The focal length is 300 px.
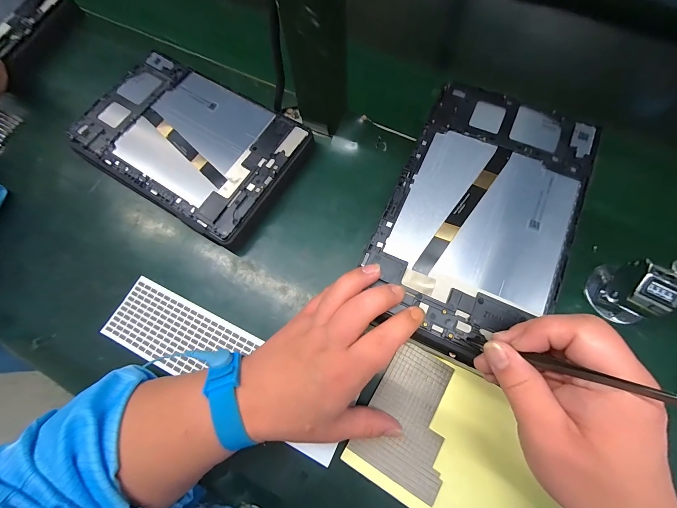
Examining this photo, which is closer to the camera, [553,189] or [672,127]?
[553,189]

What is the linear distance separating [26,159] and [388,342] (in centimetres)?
47.2

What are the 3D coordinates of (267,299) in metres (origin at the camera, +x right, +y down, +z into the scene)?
(-0.070, 0.044, 0.300)

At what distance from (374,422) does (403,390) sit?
0.046 meters

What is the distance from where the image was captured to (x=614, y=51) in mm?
751

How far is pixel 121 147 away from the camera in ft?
1.100

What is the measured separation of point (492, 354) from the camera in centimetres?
18.7

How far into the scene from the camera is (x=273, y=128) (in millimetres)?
329

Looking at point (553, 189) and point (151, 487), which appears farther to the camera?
point (553, 189)

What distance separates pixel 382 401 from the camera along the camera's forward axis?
0.266m

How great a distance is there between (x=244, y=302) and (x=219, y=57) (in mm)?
384

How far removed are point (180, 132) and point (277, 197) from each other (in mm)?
133

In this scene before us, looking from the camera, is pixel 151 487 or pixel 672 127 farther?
pixel 672 127

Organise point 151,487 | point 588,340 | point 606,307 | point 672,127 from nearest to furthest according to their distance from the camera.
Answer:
point 588,340 → point 151,487 → point 606,307 → point 672,127

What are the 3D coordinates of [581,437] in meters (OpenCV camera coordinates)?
(0.123, 0.093, 0.154)

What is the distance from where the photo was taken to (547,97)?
33.92 inches

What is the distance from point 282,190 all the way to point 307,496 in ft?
0.924

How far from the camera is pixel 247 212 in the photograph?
302mm

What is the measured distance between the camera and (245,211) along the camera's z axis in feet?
0.992

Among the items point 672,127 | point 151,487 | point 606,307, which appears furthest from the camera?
point 672,127

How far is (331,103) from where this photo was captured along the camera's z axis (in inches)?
12.52

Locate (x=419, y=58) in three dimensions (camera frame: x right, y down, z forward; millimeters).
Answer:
(246, -593, 923)
